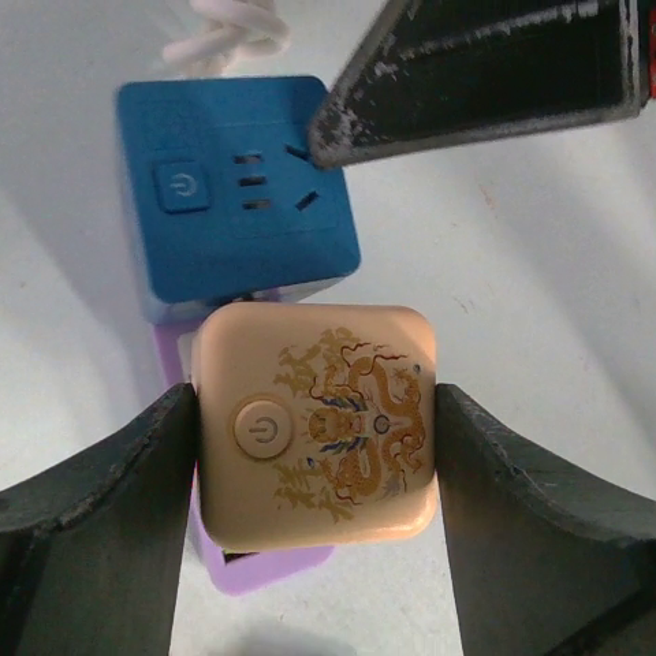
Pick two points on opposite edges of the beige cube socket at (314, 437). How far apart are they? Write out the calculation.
Physical size ≈ 5.4 cm
Edges: (313, 304), (315, 544)
Size in pixels = √((315 - 313)² + (544 - 304)²) = 240 px
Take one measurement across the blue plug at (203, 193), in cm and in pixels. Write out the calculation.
Physical size ≈ 5.8 cm
Edges: (128, 207), (338, 169)
Size in pixels = √((338 - 128)² + (207 - 169)²) = 213 px
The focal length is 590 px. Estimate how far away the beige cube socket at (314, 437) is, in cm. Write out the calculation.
Depth = focal length · physical size / size in pixels = 590 · 5.4 / 240 = 13.3 cm
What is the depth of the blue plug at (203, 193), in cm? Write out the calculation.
Depth = focal length · physical size / size in pixels = 590 · 5.8 / 213 = 16.1 cm
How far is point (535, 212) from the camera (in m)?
0.29
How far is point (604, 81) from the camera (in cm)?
12.9
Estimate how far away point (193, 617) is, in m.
0.23
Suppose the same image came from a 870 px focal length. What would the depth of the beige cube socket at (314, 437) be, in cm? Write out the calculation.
Depth = focal length · physical size / size in pixels = 870 · 5.4 / 240 = 19.6 cm
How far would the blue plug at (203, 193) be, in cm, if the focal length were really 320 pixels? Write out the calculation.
Depth = focal length · physical size / size in pixels = 320 · 5.8 / 213 = 8.7 cm
